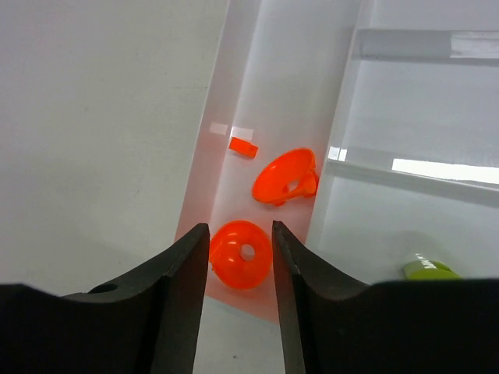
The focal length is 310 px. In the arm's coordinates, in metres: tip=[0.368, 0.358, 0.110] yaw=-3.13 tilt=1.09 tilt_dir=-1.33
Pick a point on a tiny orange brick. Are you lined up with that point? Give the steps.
Tiny orange brick: pixel (243, 147)
Where the gripper would land, going straight down: (289, 232)
Error right in the picture: about -0.026 m
Error up in the picture: about 0.061 m
Picture right, in the arm's axes = (cos(yaw), sin(yaw)) = (cos(-3.13), sin(-3.13)) = (-1.000, -0.012)
Picture up, in the arm's axes = (-sin(yaw), cos(yaw)) = (0.012, -1.000)
Move = error right * picture right + error up * picture up = -0.026 * (-1.000, -0.012) + 0.061 * (0.012, -1.000) = (0.027, -0.061) m
New position = tip + move = (0.368, 0.358) + (0.027, -0.061) = (0.395, 0.297) m
Distance to move = sqrt(0.027^2 + (-0.061)^2) = 0.067 m
Lined up (within 0.02 m)? 0.067 >= 0.02, so no
